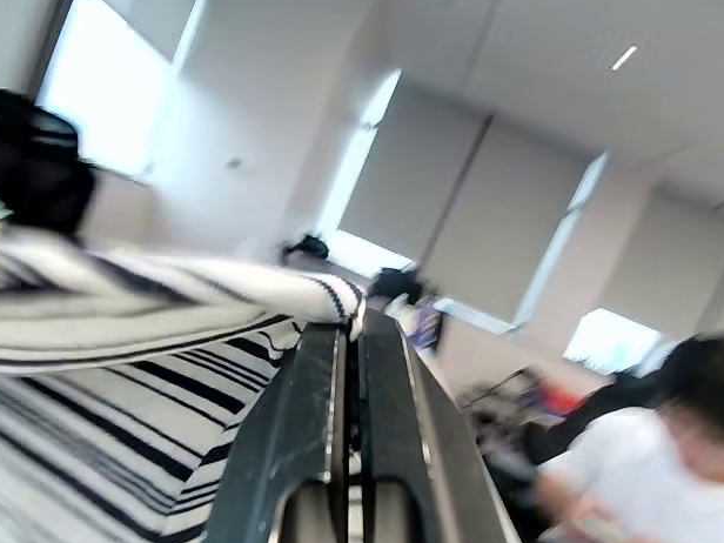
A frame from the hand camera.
In this picture, how far from the camera is the spot at (x=335, y=346)? (Unit: inches) 2.8 inches
Camera-to-spot at (x=239, y=449) range? (Unit: inches) 2.3 inches
Which is closest to the camera between the spot at (x=316, y=402) and the spot at (x=161, y=321)? the spot at (x=316, y=402)
distance from camera to the spot at (x=262, y=309)? (Unit: inches) 3.2 inches
How far into the scene is the spot at (x=253, y=314), counting from the camera? (Unit: inches) 3.3 inches
Q: distance between the spot at (x=341, y=304) and the spot at (x=239, y=449)? (Unit: inches) 1.3 inches
How far is the spot at (x=161, y=321) located from the spot at (x=335, y=346)? (Unit: inches) 1.7 inches
